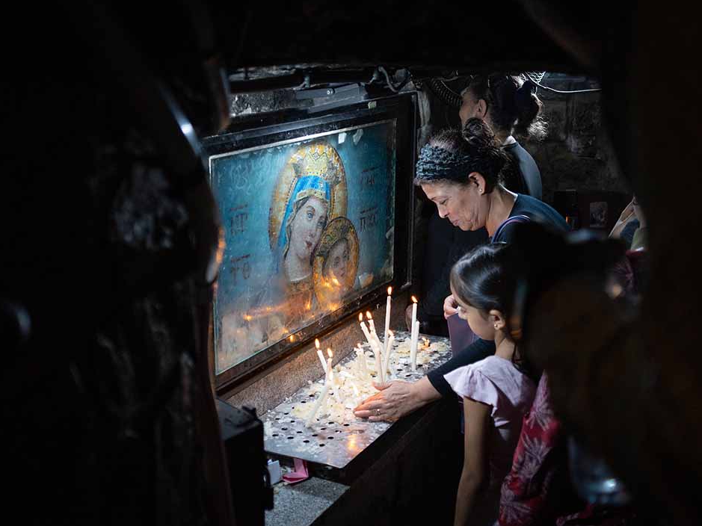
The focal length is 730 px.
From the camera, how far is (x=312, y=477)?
3644 millimetres

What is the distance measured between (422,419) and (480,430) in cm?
67

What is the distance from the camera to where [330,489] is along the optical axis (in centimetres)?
355

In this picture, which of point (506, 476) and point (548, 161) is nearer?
point (506, 476)

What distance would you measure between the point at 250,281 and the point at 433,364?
1.53 meters

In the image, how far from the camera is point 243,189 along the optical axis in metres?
3.83

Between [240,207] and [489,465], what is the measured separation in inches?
74.8

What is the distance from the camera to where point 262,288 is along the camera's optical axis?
4166 millimetres

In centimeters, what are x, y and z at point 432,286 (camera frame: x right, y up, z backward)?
(67, -19, -602)

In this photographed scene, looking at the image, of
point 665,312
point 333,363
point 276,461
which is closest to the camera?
point 665,312

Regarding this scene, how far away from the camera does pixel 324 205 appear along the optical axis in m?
4.61

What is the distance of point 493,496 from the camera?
12.9 ft

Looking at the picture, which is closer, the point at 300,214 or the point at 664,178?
the point at 664,178

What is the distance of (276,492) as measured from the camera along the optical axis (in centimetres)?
352

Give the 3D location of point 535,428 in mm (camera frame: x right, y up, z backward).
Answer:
(782, -702, -3132)

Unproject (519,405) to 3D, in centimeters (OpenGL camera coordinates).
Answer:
(87, -74, -382)

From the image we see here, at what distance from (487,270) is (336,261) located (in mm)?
1319

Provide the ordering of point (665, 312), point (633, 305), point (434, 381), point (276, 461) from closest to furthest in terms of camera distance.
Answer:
point (665, 312) < point (633, 305) < point (276, 461) < point (434, 381)

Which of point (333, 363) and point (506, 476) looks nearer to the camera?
point (506, 476)

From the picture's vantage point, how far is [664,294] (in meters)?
0.94

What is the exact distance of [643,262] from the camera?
2980 millimetres

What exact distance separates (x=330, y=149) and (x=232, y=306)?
1244 millimetres

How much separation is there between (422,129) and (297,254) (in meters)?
1.78
